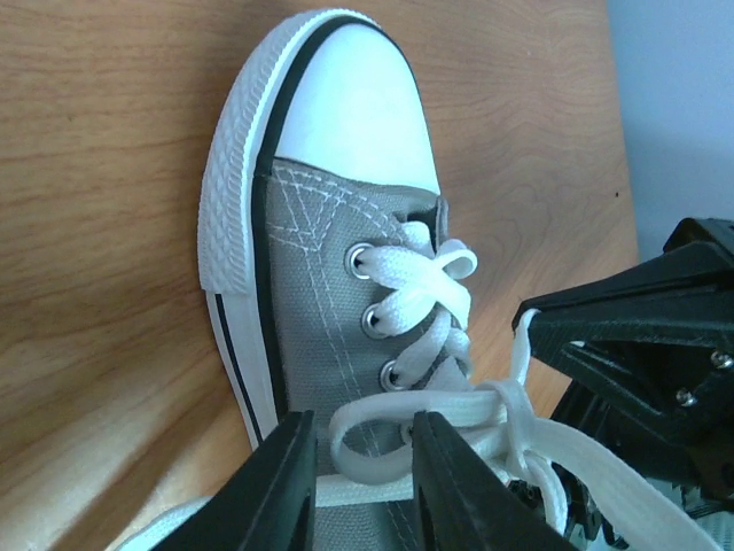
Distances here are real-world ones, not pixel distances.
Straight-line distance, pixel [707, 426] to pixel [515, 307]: 0.134 meters.
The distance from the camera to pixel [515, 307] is 0.288 meters.
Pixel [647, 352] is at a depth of 0.173 meters.
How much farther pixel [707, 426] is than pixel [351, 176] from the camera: 0.045 meters.
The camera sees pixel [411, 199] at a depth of 0.133 meters.
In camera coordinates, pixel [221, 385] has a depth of 0.132 meters.
